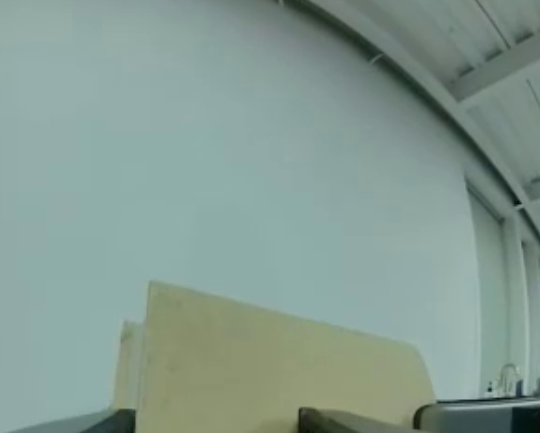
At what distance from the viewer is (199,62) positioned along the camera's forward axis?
0.93 meters

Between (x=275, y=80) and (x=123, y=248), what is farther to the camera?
(x=275, y=80)

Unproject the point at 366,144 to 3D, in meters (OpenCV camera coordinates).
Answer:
(0.441, -0.336, 1.298)

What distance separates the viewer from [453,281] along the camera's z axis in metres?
1.41

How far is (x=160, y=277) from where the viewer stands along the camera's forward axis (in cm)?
61.9

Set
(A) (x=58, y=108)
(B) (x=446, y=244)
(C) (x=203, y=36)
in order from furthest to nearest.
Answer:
(B) (x=446, y=244)
(C) (x=203, y=36)
(A) (x=58, y=108)

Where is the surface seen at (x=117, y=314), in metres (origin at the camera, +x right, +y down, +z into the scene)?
(-0.336, 0.211, 0.534)

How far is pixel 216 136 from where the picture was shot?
854 mm

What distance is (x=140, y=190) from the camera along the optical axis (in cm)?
66.6

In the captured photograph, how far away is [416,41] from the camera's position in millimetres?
1674

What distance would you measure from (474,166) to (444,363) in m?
1.81

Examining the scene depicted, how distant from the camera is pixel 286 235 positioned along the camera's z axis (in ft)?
2.84

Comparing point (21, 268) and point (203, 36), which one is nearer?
point (21, 268)

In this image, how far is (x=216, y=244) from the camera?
727mm

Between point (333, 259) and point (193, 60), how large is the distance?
2.726 feet

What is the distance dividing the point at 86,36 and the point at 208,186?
0.66 metres

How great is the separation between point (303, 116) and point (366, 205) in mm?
427

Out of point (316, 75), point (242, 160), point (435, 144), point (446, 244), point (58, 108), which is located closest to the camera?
point (58, 108)

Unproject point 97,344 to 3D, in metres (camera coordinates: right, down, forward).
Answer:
(-0.370, 0.268, 0.487)

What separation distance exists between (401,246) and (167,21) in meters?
1.29

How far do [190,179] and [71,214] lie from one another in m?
0.32

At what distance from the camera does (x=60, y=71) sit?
65.4cm

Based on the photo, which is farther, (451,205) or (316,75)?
(451,205)
